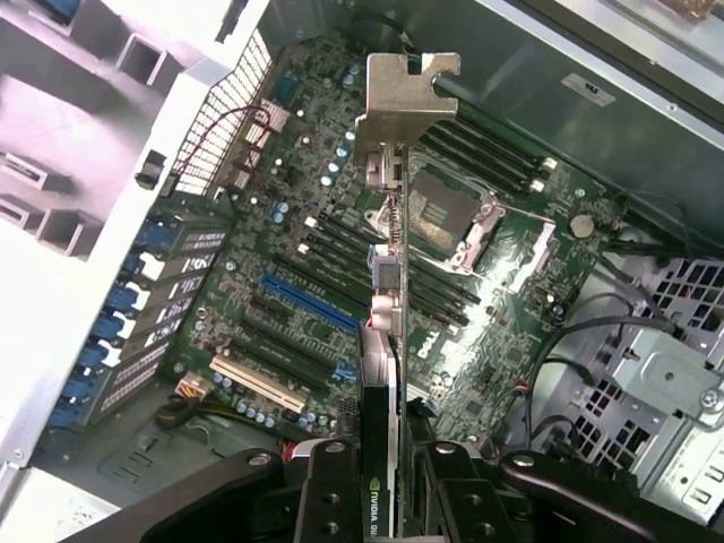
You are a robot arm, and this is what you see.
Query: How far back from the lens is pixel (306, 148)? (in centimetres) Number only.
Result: 36.6
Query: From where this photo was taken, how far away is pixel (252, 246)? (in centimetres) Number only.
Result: 37.4
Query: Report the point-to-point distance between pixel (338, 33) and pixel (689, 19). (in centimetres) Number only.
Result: 30.2
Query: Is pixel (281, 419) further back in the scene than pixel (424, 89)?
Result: Yes.
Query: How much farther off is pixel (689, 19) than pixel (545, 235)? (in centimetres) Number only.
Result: 5.9
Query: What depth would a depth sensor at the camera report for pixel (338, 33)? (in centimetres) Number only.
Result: 35.8
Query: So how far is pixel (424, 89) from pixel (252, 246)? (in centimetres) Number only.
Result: 28.1
